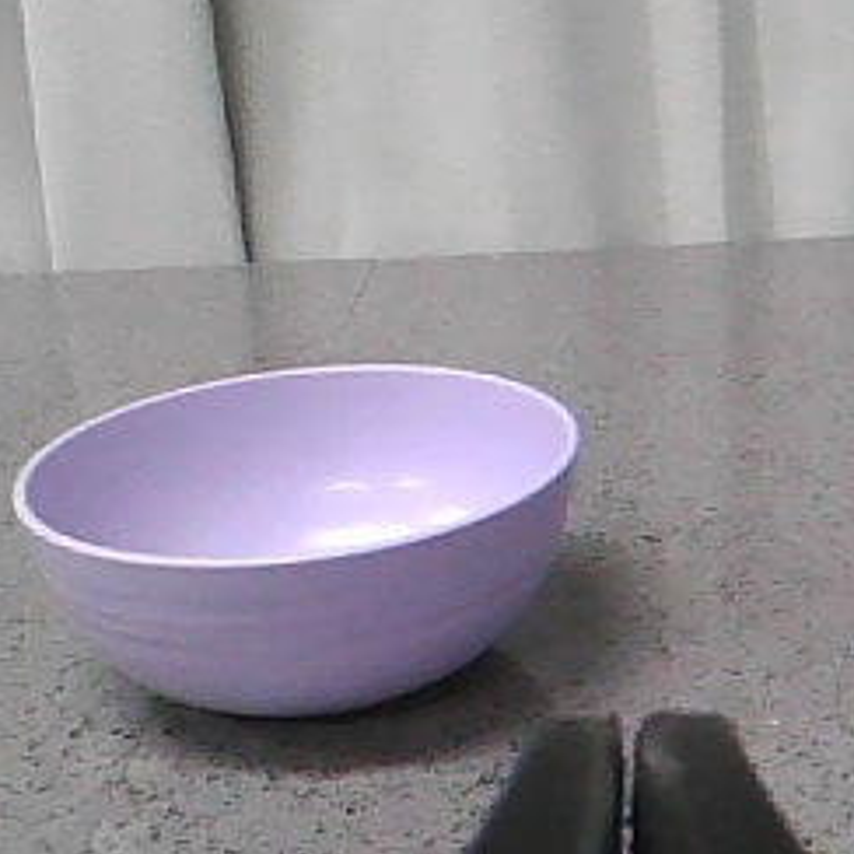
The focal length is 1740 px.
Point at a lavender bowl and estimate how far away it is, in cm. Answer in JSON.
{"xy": [428, 484], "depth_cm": 47.3}
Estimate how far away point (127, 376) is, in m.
0.68
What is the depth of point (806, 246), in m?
0.83
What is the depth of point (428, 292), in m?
0.79
